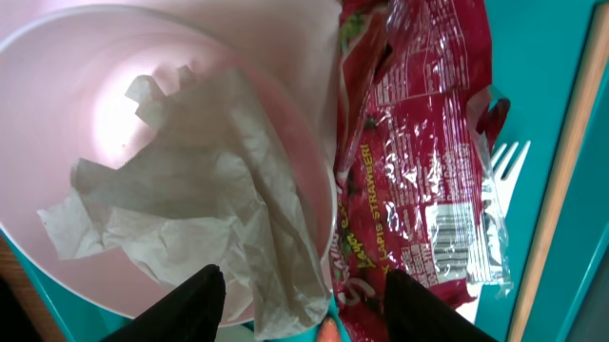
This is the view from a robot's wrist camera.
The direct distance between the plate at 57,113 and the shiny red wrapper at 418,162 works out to 14 cm.
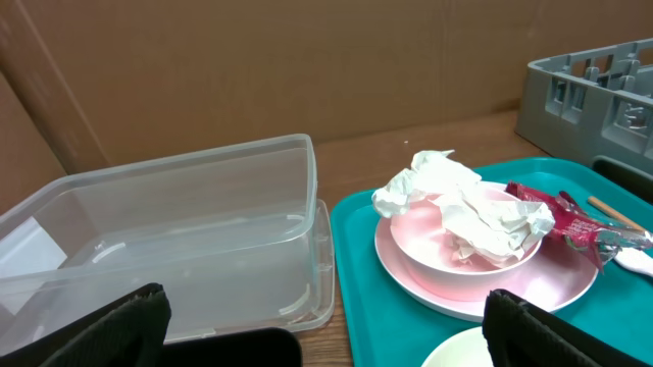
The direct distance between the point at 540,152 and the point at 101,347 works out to 52 cm.
